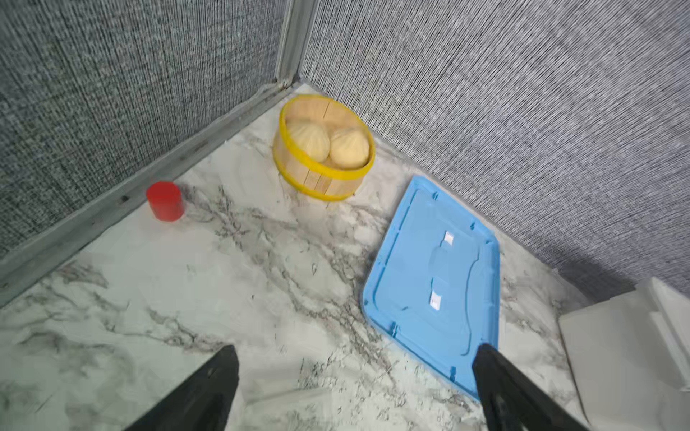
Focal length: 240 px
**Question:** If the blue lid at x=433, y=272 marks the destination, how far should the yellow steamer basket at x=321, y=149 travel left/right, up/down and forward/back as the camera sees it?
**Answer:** 18.8 cm to the right, 18.5 cm down, 5.5 cm forward

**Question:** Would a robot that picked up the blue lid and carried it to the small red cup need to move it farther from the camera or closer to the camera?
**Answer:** closer

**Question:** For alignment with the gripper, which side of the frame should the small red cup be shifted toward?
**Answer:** right

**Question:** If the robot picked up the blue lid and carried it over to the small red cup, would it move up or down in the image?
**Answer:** up

